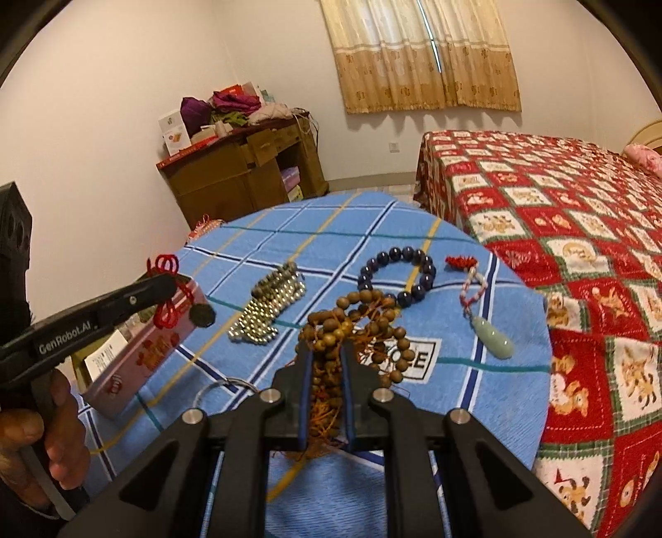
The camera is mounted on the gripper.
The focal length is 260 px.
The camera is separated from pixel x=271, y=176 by 131.2 cm.
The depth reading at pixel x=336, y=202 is 42.5 cm.
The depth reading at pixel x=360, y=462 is 12.1 cm.
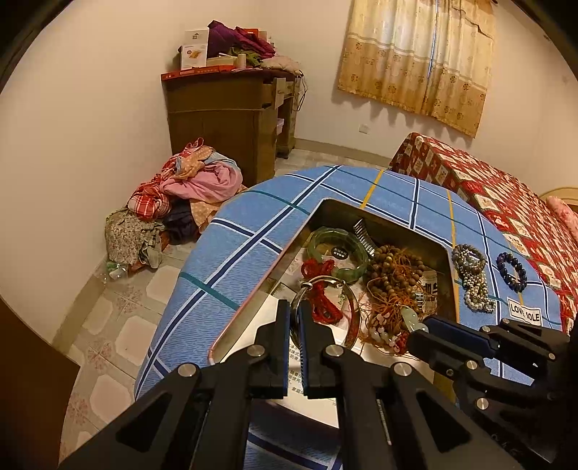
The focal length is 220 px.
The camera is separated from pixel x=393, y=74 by 135.6 cm.
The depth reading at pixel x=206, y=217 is 99.7 cm.
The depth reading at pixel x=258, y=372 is 7.1 cm.
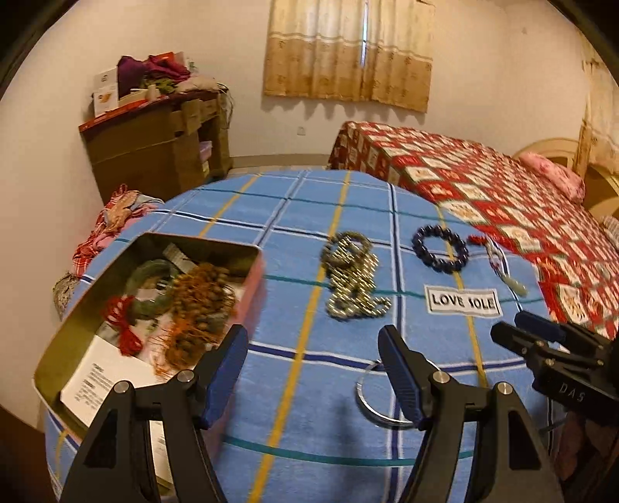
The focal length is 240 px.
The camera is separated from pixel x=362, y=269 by 23.2 cm.
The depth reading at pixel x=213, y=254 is 21.1 cm.
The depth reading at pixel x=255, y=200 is 34.0 cm.
